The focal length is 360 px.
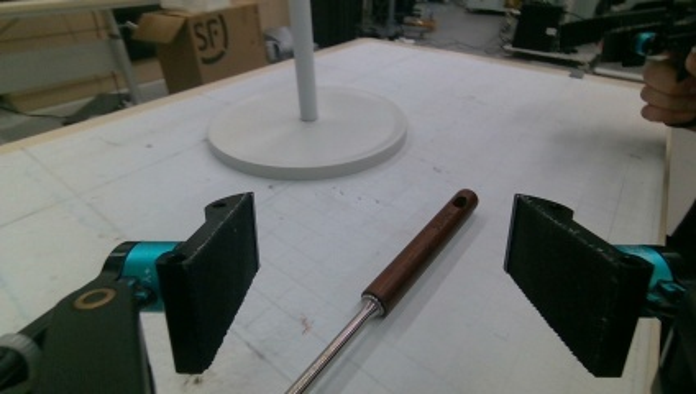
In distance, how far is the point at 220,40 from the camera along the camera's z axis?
5.901 feet

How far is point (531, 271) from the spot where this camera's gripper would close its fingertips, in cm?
4.5

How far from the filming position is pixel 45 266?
0.225 meters

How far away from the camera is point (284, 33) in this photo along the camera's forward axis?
256.8 centimetres

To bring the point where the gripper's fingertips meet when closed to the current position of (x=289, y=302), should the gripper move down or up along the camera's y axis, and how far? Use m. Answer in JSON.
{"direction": "down", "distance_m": 0.054}

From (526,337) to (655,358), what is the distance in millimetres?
62

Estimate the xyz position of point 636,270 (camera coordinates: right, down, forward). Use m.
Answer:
(0.052, 0.013, 0.063)

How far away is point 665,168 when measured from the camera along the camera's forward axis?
1.100ft

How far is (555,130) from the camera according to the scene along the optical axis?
1.298 feet

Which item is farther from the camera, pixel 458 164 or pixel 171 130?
pixel 171 130

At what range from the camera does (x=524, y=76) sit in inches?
22.05

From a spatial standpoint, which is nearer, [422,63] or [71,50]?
[422,63]

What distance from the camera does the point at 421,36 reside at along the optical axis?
3.629 meters

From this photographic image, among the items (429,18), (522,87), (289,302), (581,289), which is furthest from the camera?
(429,18)

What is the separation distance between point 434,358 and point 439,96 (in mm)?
379

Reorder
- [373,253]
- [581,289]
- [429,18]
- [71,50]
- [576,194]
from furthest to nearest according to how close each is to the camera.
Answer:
[429,18] > [71,50] > [576,194] > [373,253] > [581,289]

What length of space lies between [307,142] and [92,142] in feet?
0.747

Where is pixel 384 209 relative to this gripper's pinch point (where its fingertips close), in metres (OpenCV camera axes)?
(0.019, 0.002, 0.164)

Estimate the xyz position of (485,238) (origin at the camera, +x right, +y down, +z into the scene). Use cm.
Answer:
(9.6, 2.9, 25.0)

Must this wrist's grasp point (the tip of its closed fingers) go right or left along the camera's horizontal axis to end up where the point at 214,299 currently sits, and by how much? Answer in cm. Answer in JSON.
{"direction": "left", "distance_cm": 3.8}

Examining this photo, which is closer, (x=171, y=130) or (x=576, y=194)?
(x=576, y=194)

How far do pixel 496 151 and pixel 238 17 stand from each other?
1.903 meters

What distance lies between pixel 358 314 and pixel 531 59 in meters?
3.496

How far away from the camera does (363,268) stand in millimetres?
227

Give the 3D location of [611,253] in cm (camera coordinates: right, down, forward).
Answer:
(5.1, 1.1, 6.8)

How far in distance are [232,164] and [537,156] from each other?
0.291 m

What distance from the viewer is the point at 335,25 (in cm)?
146.0
